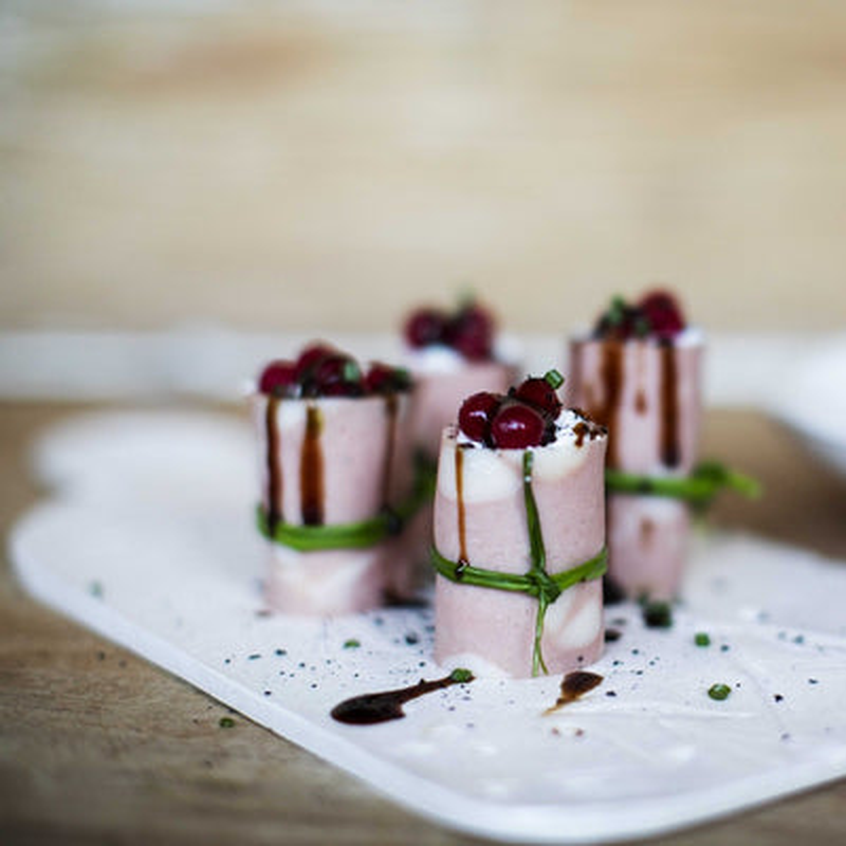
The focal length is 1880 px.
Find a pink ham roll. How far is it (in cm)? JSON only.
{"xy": [508, 550], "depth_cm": 40.7}
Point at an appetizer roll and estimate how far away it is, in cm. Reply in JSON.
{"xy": [644, 434], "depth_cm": 47.0}
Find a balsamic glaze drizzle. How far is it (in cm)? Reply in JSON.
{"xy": [385, 703], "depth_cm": 39.6}
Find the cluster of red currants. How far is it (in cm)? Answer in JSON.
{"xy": [328, 375], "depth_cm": 44.1}
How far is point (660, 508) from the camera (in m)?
0.474
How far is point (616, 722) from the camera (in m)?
0.388
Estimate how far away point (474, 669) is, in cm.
41.1
